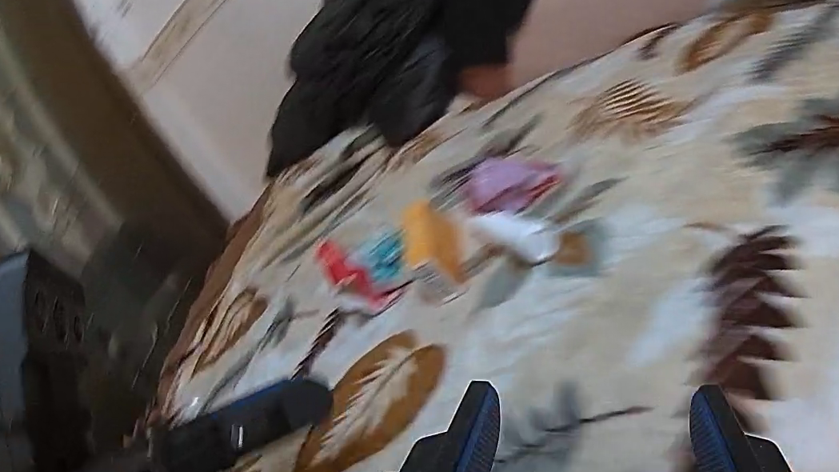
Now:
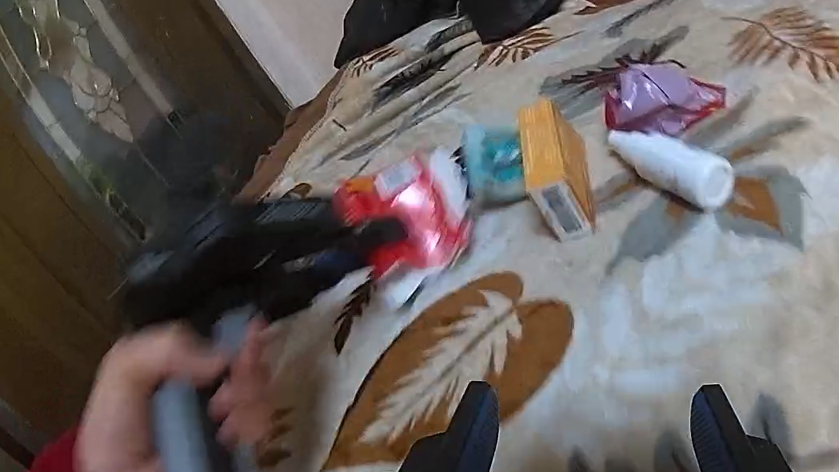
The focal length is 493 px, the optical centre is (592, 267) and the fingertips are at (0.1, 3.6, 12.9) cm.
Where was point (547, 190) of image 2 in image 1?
[418, 269]
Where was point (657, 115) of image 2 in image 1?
[501, 199]
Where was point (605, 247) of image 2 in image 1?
[469, 302]
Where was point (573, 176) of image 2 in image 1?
[442, 255]
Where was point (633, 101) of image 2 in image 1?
[483, 190]
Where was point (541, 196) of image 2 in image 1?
[416, 274]
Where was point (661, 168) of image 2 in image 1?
[501, 240]
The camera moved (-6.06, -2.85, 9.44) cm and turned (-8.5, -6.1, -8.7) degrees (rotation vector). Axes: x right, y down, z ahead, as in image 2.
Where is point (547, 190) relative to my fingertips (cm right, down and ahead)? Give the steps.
Same point in image 1: (418, 269)
Lens distortion: too large to triangulate
Estimated depth ~ 27.0 cm
Right of the camera = (x - centre x) * depth / focal length = (547 - 592) * 27.0 / 493 = -2.5 cm
Down from the camera = (y - centre y) * depth / focal length = (190 - 267) * 27.0 / 493 = -4.2 cm
Offset = (right, down, depth) - fingertips = (-2.5, -4.2, 27.0) - (0.1, 3.6, 12.9) = (-2.6, -7.8, 14.1) cm
Is that point where the fingertips would close? no
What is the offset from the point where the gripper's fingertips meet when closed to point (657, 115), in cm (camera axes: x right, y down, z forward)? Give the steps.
Same point in image 1: (501, 199)
Lens distortion: small
Without the rotation = (501, 199) rotated by (8.5, 6.1, 8.7) degrees = (569, 114)
Shift in x = 569 - 657 = -88 px
Pixels from centre = 569 - 592 = -23 px
Depth = (focal length * move right - pixels from centre * move ahead) / shift = (493 * (-6.06) - (-23) * 9.44) / (-88) = (-2987.58 - (-217.12)) / (-88) = -2770.46 / (-88) = 31.5 cm
Right of the camera ~ 4.3 cm
Down from the camera ~ -10.1 cm
Offset = (right, down, depth) - fingertips = (4.3, -10.1, 31.5) - (0.1, 3.6, 12.9) = (4.2, -13.7, 18.6) cm
Is that point where the fingertips would close? no
